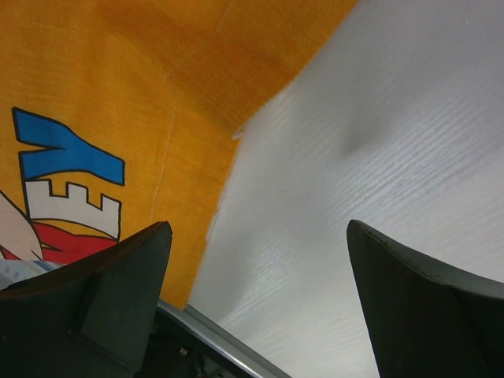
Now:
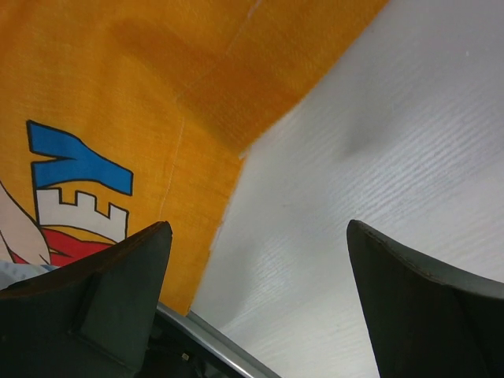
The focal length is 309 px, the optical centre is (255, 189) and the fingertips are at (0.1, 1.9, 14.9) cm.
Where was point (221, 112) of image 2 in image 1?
[213, 91]
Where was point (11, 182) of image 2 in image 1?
out of view
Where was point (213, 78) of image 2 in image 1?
[203, 56]
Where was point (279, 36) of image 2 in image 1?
[271, 10]
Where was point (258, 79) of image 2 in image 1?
[251, 56]
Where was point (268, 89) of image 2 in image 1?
[261, 65]
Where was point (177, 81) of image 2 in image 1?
[167, 60]
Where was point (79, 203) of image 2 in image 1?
[71, 195]
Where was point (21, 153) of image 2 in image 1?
[8, 143]
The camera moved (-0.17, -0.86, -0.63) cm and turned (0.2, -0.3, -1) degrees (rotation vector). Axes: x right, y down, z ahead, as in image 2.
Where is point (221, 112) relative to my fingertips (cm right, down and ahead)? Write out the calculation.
Same point in image 1: (213, 91)
Lens distortion: small
With the camera's turn undone = (213, 91) rotated by (-0.2, 0.3, 1) degrees = (216, 92)
Disparity in y = 92 - 112 = -20 px
Pixels from centre = 92 - 189 = -97 px
Depth = (focal length * move down - pixels from centre * move ahead) / disparity = (309 * (-0.86) - (-97) * (-0.63)) / (-20) = (-265.74 - 61.11) / (-20) = -326.85 / (-20) = 16.3 cm
Right of the camera = (x - centre x) * depth / focal length = (221 - 255) * 16.3 / 309 = -1.8 cm
Down from the camera = (y - centre y) * depth / focal length = (112 - 189) * 16.3 / 309 = -4.1 cm
From the fingertips = (right, down, depth) - fingertips = (-1.8, -4.1, 16.3) - (0.1, 1.9, 14.9) = (-1.9, -6.0, 1.4) cm
Would closing now pinch that exact spot? no
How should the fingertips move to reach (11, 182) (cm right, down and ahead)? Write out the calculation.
Same point in image 1: out of view, so can't triangulate
Estimated depth ~ 24.7 cm
Right of the camera ~ -19.9 cm
Down from the camera ~ -0.6 cm
From the fingertips = (right, down, depth) - fingertips = (-19.9, -0.6, 24.7) - (0.1, 1.9, 14.9) = (-20.0, -2.5, 9.8) cm
Would closing now pinch that exact spot? no
